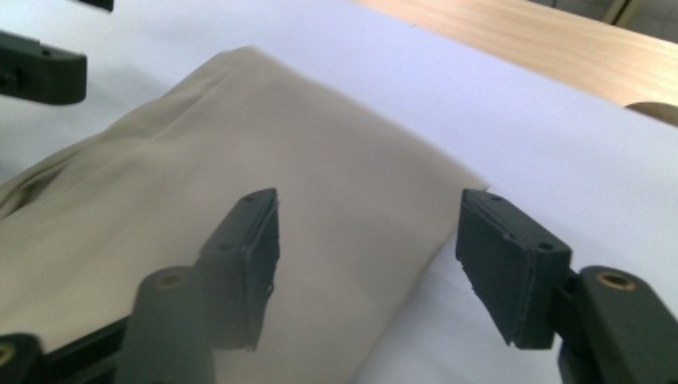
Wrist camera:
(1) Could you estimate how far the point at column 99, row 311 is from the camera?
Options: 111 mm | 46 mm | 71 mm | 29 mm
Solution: 111 mm
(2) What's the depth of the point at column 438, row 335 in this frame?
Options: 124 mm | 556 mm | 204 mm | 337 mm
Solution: 124 mm
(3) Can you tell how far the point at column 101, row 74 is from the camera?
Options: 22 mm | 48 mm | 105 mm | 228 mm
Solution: 228 mm
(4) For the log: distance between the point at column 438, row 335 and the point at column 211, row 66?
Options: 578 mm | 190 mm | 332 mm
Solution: 190 mm
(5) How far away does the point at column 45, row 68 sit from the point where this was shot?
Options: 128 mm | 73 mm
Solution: 128 mm
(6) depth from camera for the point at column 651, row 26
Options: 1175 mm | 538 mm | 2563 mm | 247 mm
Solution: 1175 mm
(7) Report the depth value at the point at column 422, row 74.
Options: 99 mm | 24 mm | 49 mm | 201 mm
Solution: 201 mm
